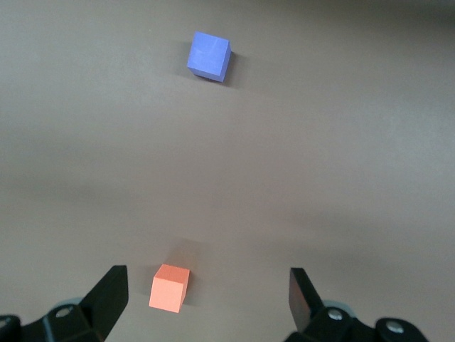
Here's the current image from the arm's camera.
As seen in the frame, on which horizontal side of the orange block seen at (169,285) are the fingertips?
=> right
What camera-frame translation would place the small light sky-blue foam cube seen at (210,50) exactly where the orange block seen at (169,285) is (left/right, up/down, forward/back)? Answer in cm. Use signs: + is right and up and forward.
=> -8.5, -42.4, 7.0
